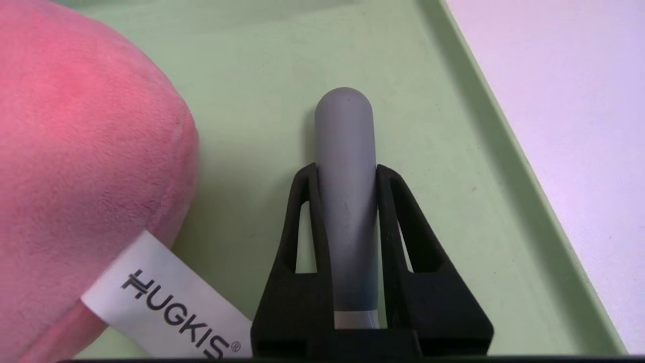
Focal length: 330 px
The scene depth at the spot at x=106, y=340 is 12.5cm.
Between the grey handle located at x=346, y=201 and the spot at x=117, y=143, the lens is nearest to the spot at x=117, y=143.
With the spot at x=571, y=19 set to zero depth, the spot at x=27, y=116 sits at -10.3cm.
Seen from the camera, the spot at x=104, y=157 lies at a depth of 7.6cm.
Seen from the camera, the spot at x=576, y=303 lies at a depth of 11.9cm.
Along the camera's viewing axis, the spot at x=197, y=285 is 8.5cm out.
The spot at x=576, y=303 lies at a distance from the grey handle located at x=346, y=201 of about 9.3cm.
